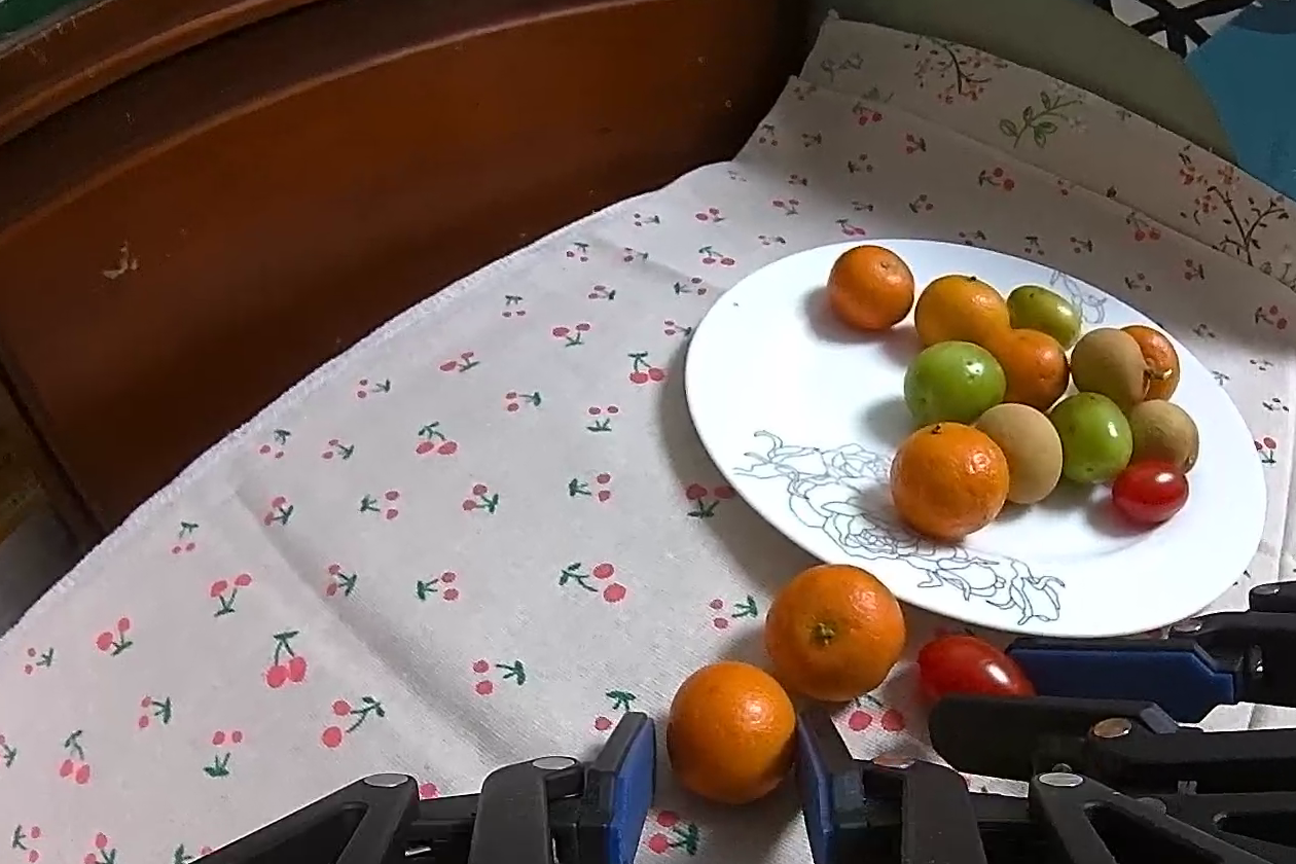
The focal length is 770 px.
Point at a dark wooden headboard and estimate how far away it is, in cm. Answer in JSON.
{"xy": [319, 142], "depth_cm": 23.5}
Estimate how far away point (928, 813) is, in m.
0.091
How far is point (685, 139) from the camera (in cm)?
36.9
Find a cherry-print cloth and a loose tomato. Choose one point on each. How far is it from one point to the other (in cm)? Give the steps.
Cherry-print cloth: at (371, 554), depth ≈ 20.1 cm
Loose tomato: at (968, 666), depth ≈ 16.4 cm
Offset in the image plane ≈ 15.6 cm
Depth offset = 20.1 − 16.4 = 3.7 cm
Total distance = √(offset in the image plane² + depth offset²) = √(15.6² + 3.7²) = 16.0 cm
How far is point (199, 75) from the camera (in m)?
0.181
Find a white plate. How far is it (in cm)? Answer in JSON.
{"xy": [803, 409], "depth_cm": 24.2}
